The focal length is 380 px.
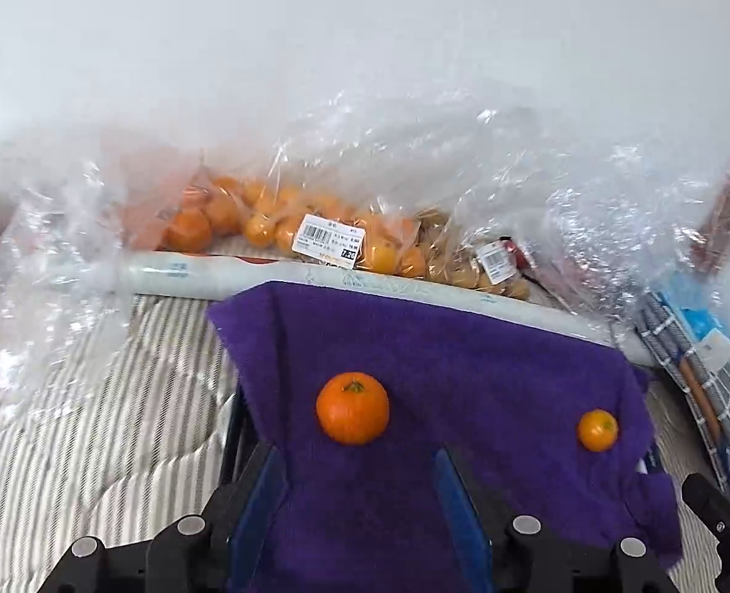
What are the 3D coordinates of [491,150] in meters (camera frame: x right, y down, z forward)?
(0.124, -0.149, 0.341)

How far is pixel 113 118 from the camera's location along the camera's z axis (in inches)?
11.71

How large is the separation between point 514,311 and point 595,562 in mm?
262

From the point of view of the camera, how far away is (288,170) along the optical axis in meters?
0.331

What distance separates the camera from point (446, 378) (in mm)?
263

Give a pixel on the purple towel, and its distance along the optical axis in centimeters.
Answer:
(426,361), 26.7 centimeters

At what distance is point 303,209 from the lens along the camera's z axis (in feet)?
1.092

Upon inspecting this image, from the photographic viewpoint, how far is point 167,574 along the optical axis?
5.0cm

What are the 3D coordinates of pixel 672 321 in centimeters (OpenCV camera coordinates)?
(33.5, 1.1, 31.1)

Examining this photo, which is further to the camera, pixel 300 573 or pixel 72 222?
pixel 72 222

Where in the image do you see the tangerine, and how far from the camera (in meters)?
(352, 408), 0.200 meters

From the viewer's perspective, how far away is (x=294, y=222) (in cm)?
32.7

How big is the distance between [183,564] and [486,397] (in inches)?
9.58

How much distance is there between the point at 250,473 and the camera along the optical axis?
0.089 meters

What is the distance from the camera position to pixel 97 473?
0.163 m

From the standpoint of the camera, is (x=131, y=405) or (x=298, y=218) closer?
(x=131, y=405)

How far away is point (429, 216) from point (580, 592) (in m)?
0.336

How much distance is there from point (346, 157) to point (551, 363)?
10.14 inches

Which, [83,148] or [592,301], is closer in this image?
[83,148]
